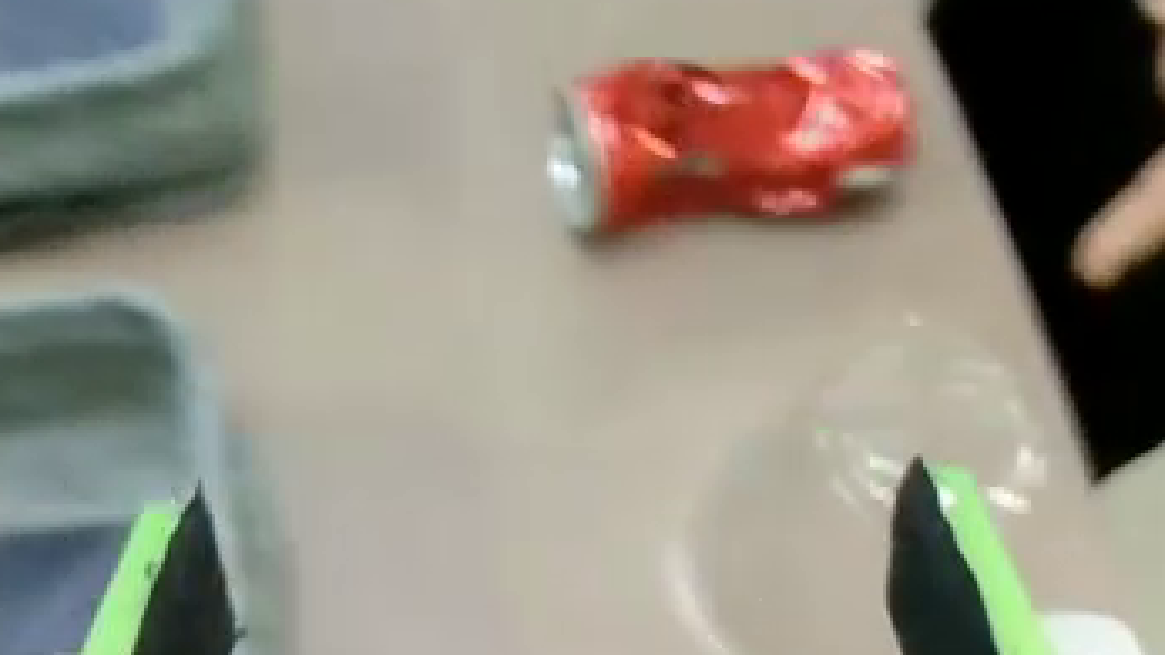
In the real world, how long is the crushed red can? About 5.0 inches
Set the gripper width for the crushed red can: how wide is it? About 2.0 inches
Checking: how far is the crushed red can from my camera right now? About 15.8 inches
